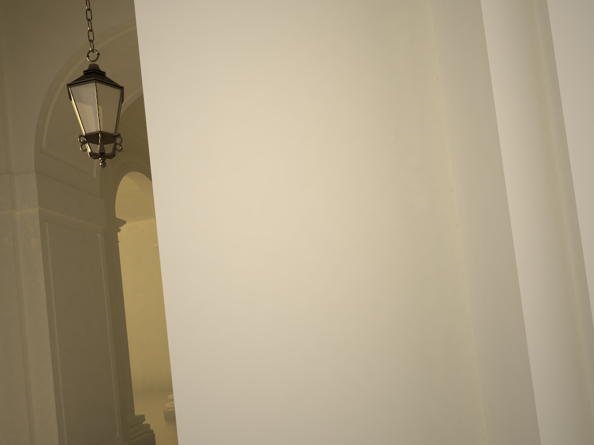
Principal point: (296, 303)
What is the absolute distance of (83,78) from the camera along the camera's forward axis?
4146mm

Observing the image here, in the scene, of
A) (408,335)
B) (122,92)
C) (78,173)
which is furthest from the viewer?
(78,173)

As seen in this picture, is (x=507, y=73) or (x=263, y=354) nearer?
(x=507, y=73)

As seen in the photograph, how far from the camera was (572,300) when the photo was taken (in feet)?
1.64

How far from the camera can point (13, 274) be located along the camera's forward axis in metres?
6.05

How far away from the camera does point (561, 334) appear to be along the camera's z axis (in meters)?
0.50

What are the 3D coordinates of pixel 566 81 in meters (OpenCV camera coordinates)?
(0.25, -0.21, 0.47)

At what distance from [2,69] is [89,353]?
12.1ft

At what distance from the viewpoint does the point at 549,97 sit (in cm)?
50

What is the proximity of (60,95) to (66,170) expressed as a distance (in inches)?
36.4

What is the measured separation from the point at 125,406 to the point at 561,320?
866 centimetres

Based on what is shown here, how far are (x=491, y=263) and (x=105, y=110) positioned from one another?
14.0ft

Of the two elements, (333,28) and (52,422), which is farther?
(52,422)

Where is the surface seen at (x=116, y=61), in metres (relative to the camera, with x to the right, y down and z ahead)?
(-2.34, -3.15, 6.59)

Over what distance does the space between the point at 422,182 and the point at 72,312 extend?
21.2 ft

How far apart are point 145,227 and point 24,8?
45.9ft

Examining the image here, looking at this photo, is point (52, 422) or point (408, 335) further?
point (52, 422)

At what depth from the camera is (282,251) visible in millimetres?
928

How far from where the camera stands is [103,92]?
4144mm

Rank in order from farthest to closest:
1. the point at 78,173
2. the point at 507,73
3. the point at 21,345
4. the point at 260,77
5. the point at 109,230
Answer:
the point at 109,230 → the point at 78,173 → the point at 21,345 → the point at 260,77 → the point at 507,73

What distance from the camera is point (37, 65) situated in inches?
244

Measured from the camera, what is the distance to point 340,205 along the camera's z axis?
911mm

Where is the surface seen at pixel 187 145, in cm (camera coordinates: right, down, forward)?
(-21, -30, 97)
